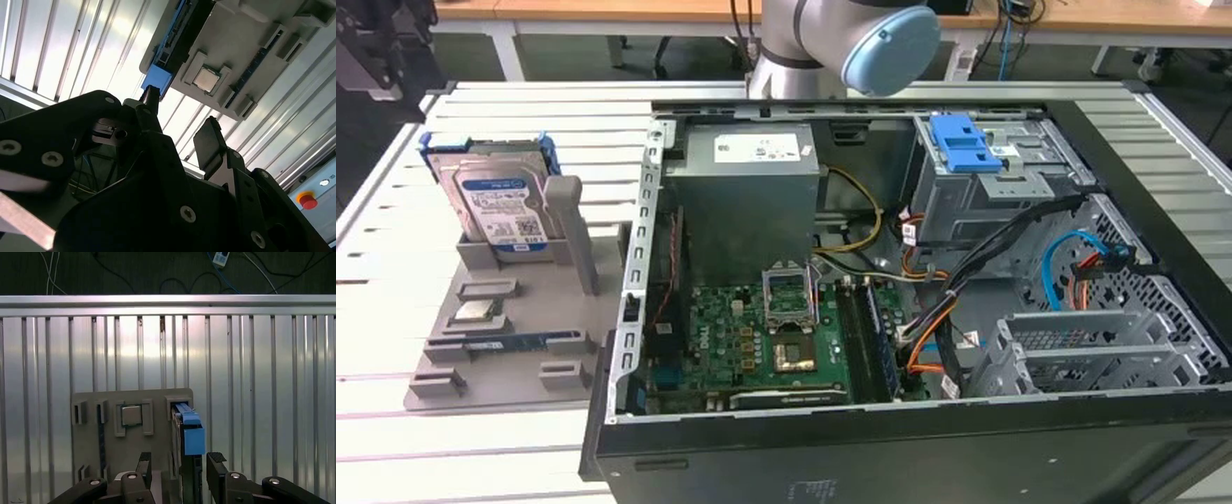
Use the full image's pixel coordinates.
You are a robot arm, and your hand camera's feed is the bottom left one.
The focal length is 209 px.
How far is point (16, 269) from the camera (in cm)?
116.9
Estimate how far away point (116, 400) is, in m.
0.356
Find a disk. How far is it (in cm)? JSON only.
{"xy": [189, 436], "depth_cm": 20.9}
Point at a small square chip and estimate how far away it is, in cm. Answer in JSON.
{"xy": [130, 415], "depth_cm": 34.8}
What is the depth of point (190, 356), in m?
0.370
